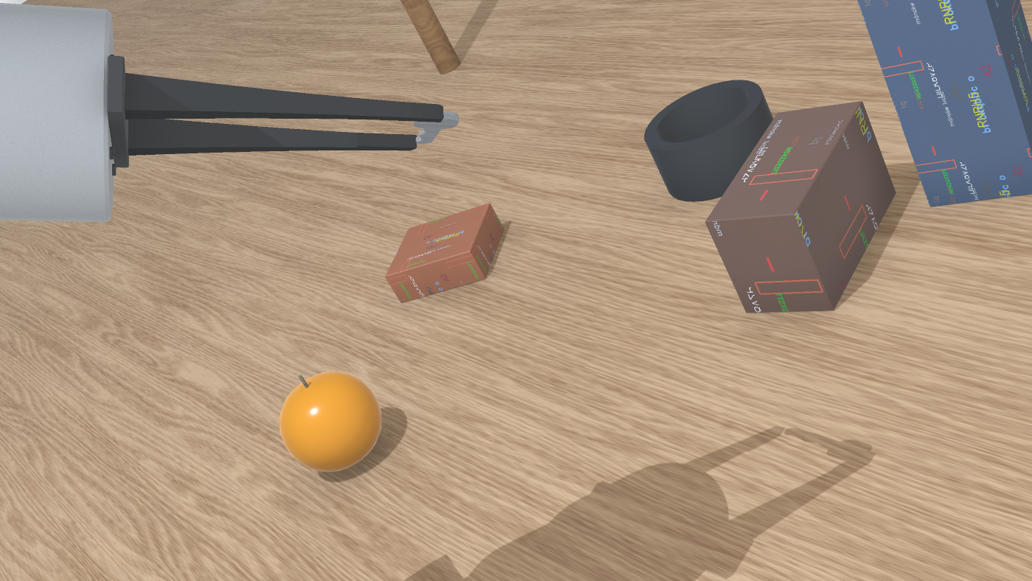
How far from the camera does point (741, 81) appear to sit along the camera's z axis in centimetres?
101.9

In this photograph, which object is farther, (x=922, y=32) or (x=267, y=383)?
(x=267, y=383)

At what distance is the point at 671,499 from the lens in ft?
2.408

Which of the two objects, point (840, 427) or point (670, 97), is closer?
point (840, 427)

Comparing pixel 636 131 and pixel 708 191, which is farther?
pixel 636 131

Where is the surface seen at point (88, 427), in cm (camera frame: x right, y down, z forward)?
(-38.4, 12.3, 116.6)

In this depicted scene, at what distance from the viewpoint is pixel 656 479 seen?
754 mm

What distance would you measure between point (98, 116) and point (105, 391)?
2.565ft

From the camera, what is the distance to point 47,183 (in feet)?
1.608

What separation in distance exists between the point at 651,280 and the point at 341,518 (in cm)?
27.5

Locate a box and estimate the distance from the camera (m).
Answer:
[445, 254], 1.053 m

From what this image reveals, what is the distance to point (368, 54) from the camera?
67.68 inches

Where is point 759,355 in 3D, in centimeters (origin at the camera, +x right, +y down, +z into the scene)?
(15.1, 4.0, 80.5)

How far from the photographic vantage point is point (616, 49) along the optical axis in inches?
52.42

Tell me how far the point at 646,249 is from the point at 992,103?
28.0cm

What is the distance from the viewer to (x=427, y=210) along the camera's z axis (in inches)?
47.86

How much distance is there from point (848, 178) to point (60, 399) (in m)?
0.792

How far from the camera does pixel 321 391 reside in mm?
885
